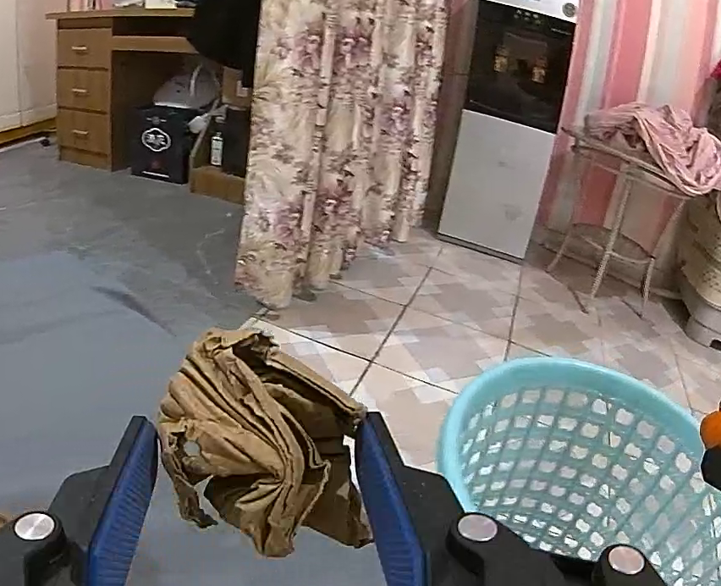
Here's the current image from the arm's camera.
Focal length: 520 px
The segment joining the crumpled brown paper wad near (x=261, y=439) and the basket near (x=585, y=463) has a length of 0.406 m.
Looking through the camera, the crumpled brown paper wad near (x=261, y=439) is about 0.107 m away.
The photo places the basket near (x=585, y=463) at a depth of 0.422 m.
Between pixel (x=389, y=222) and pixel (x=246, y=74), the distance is 0.648 m.
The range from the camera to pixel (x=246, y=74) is 1.524 m.
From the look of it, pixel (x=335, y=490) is 0.113 m from the camera.
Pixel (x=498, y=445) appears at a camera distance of 0.414 m.
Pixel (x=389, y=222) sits 1.641 m from the camera.
